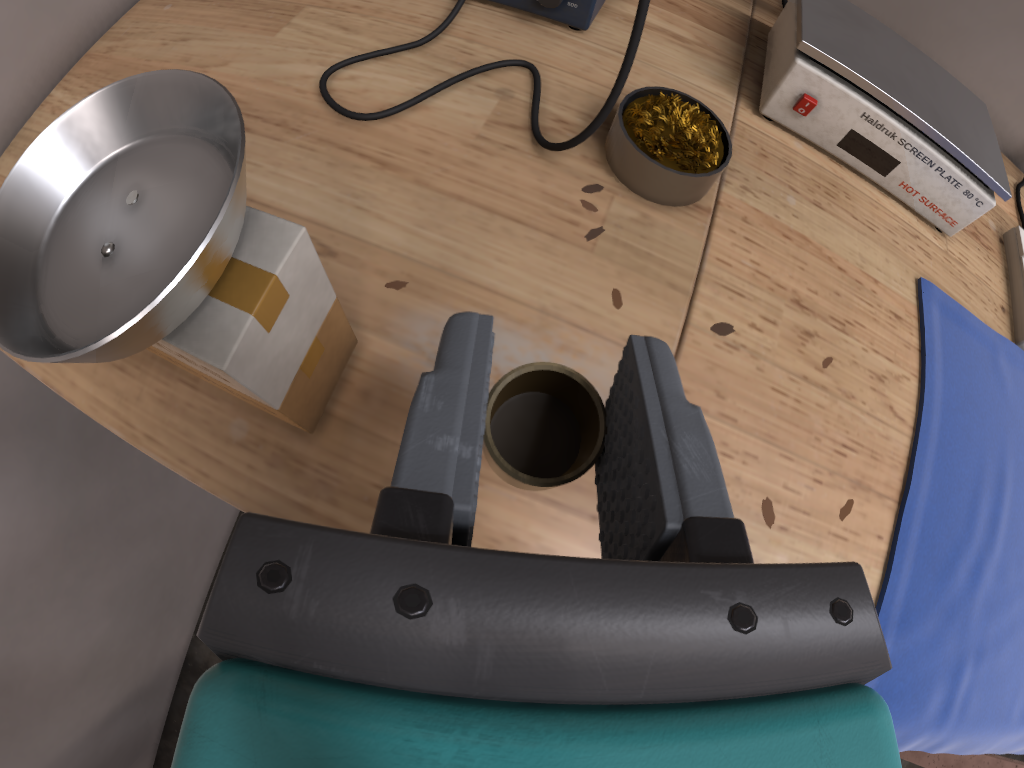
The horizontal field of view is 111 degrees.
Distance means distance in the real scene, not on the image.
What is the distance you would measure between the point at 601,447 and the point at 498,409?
0.112ft

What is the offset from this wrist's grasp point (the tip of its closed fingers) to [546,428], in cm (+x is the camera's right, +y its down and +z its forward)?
(0.1, 1.2, 1.7)

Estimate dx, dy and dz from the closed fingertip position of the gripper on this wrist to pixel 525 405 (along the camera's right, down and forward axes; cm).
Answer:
(-0.5, 0.6, 1.8)

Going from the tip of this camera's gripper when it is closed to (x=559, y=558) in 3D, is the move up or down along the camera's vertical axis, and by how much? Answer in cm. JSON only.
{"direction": "down", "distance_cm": 2.3}

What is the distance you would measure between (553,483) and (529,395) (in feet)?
0.111

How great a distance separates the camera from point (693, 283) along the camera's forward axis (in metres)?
0.266

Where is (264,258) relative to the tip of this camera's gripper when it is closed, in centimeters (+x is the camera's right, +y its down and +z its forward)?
(-8.0, -3.6, 0.7)

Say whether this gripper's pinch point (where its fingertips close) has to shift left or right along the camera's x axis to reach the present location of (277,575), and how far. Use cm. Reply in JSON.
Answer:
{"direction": "left", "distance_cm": 3.8}

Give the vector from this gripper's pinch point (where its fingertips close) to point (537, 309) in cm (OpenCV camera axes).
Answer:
(0.3, -3.6, 12.0)

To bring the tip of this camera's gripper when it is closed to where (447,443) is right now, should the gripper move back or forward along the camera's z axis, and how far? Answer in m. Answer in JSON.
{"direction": "back", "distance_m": 0.044}

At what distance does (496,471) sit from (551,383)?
0.027 m

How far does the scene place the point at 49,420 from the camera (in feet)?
1.326

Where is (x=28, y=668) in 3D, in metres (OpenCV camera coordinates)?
(-0.618, 0.364, 0.404)

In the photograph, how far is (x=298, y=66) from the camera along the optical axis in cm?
28.0

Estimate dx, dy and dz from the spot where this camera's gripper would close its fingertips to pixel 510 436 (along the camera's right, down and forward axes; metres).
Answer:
(-0.010, 0.014, 0.015)

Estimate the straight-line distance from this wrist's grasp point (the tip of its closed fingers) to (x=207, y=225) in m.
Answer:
0.111

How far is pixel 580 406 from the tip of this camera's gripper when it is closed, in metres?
0.015

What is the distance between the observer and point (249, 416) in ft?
0.730

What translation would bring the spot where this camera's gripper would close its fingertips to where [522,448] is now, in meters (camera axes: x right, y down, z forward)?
(-0.006, 0.018, 0.015)

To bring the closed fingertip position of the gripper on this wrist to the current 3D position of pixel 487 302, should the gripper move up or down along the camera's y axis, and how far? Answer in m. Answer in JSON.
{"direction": "up", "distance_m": 0.039}
